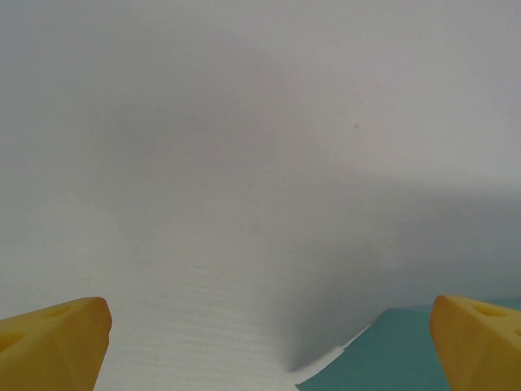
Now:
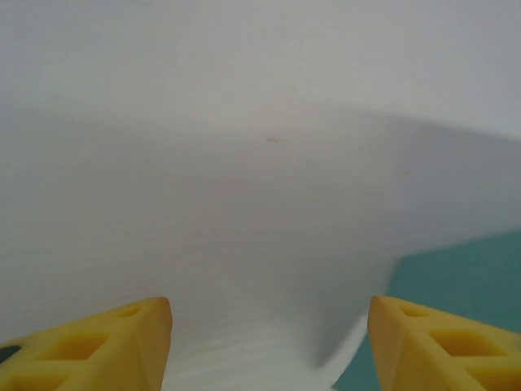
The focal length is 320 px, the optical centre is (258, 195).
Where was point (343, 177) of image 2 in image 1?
[399, 165]
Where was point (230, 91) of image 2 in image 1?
[334, 84]
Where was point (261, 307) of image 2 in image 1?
[321, 234]
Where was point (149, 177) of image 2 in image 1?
[271, 129]
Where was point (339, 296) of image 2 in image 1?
[375, 245]
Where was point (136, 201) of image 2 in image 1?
[260, 143]
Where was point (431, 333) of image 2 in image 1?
on the gripper
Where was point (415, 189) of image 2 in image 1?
[456, 190]
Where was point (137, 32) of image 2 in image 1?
[282, 31]
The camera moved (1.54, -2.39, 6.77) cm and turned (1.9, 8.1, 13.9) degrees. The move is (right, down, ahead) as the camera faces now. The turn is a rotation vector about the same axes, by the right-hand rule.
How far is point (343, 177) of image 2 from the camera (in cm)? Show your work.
Same point in image 1: (399, 165)
Lens distortion: small
Corrected for the turn = (399, 165) rotated by (-1.9, -8.1, -13.9) degrees = (339, 151)
Shift in y = 151 - 177 = -26 px
Pixels from centre = 151 - 195 = -44 px
Depth = (focal length * move down - pixels from centre * move ahead) / shift = (320 * (-2.39) - (-44) * 6.77) / (-26) = (-764.8 - (-297.88)) / (-26) = -466.92 / (-26) = 18.0 cm
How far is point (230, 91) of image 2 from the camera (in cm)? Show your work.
Same point in image 1: (334, 84)
Lens distortion: small
Corrected for the turn = (334, 84) rotated by (-1.9, -8.1, -13.9) degrees = (261, 88)
Shift in x = 261 - 230 = 31 px
Pixels from centre = 261 - 258 = 3 px
Depth = (focal length * move right - pixels from centre * move ahead) / shift = (320 * 1.54 - 3 * 6.77) / 31 = (492.8 - 20.31) / 31 = 472.49 / 31 = 15.2 cm
